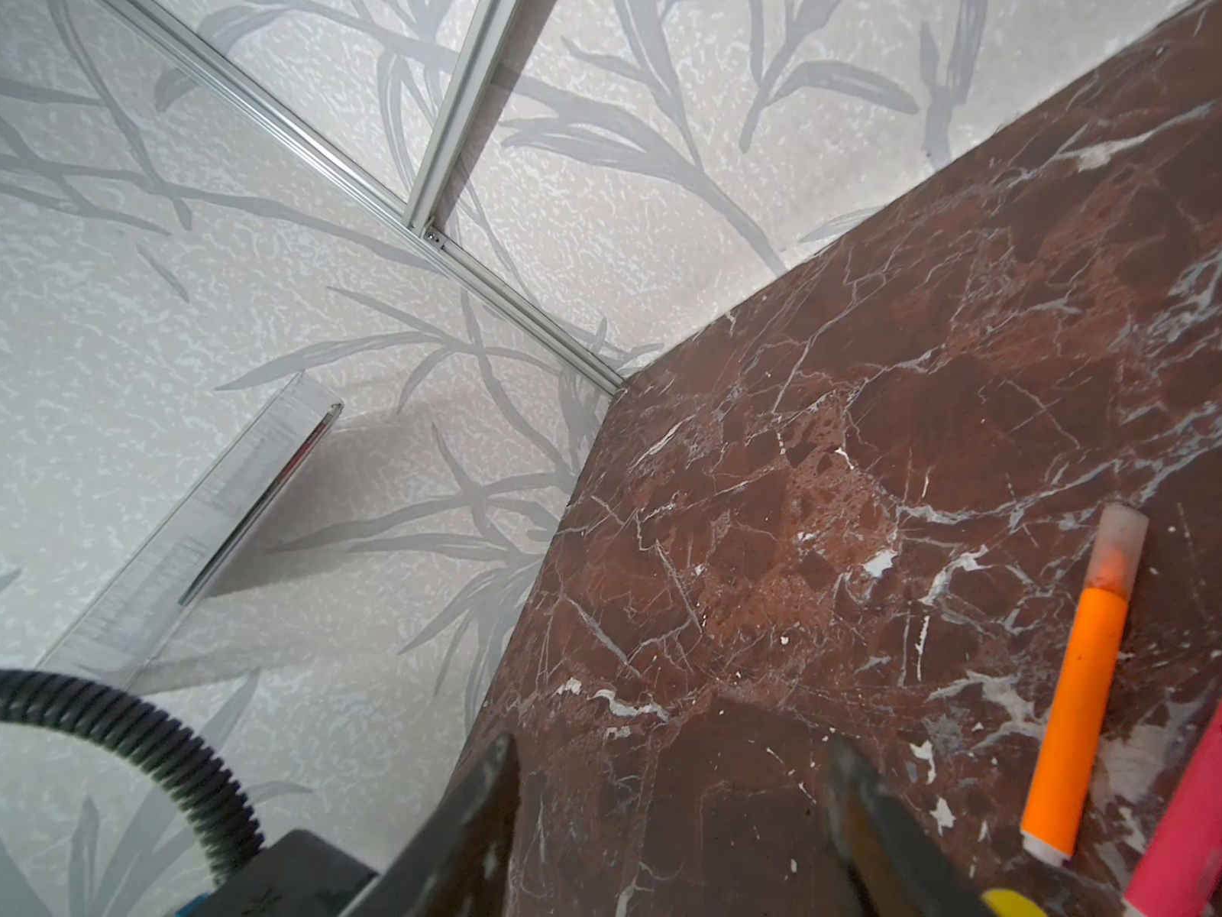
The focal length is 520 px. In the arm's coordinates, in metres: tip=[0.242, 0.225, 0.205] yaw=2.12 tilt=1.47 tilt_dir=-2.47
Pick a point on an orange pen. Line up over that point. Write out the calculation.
Orange pen: pixel (1075, 717)
Where the gripper would land: below the image
Error right in the image ≈ 0.035 m
Error up in the image ≈ 0.058 m
Image right, in the arm's axes = (cos(yaw), sin(yaw)) = (cos(2.12), sin(2.12)) = (-0.522, 0.853)
Image up, in the arm's axes = (-sin(yaw), cos(yaw)) = (-0.853, -0.522)
Move = error right * image right + error up * image up = 0.035 * (-0.522, 0.853) + 0.058 * (-0.853, -0.522) = (-0.068, 0.000) m
Target = tip + move = (0.242, 0.225) + (-0.068, 0.000) = (0.174, 0.225) m
Distance to move = sqrt((-0.068)^2 + 0.000^2) = 0.068 m
Lined up before the move (within 0.02 m)? 0.068 >= 0.02, so no
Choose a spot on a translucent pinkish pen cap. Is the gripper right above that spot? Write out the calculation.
Translucent pinkish pen cap: pixel (1121, 523)
Where the gripper would land: below the image
Error right in the image ≈ 0.091 m
Error up in the image ≈ 0.113 m
Image right, in the arm's axes = (cos(yaw), sin(yaw)) = (cos(2.12), sin(2.12)) = (-0.522, 0.853)
Image up, in the arm's axes = (-sin(yaw), cos(yaw)) = (-0.853, -0.522)
Move = error right * image right + error up * image up = 0.091 * (-0.522, 0.853) + 0.113 * (-0.853, -0.522) = (-0.144, 0.019) m
Target = tip + move = (0.242, 0.225) + (-0.144, 0.019) = (0.098, 0.244) m
Distance to move = sqrt((-0.144)^2 + 0.019^2) = 0.145 m
Lined up (within 0.02 m)? 0.145 >= 0.02, so no
